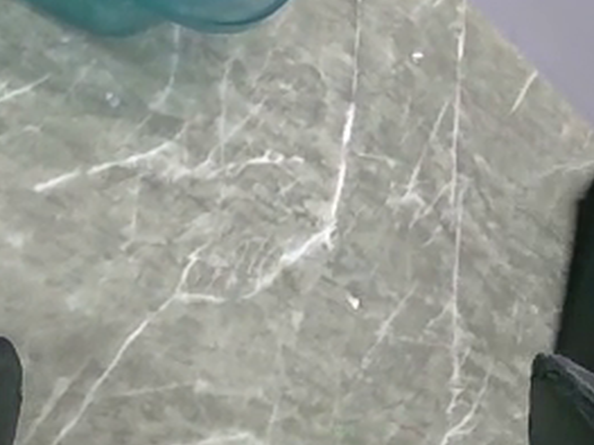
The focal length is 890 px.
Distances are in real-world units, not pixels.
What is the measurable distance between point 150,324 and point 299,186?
13.3 cm

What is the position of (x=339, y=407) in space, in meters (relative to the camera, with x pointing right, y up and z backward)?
(0.023, -0.101, -0.478)

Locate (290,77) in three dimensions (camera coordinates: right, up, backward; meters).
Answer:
(-0.004, 0.084, -0.524)

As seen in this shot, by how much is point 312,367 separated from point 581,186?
34.9 cm

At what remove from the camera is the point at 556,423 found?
5.21 inches

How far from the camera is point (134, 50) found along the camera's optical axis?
45.4 cm

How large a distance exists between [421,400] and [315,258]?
0.360ft

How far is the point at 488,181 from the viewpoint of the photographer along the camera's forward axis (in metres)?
0.631

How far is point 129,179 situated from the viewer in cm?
42.9

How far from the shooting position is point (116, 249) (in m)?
0.414

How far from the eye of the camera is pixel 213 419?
42.2 cm

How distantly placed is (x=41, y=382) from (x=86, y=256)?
2.44 inches

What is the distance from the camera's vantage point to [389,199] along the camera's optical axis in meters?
0.553

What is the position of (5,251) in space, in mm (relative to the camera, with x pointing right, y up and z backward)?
(-124, -13, -378)

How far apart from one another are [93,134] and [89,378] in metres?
0.116

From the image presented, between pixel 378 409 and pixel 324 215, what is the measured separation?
0.115 m

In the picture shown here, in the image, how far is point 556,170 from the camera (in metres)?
0.699

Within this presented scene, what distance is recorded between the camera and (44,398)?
369mm
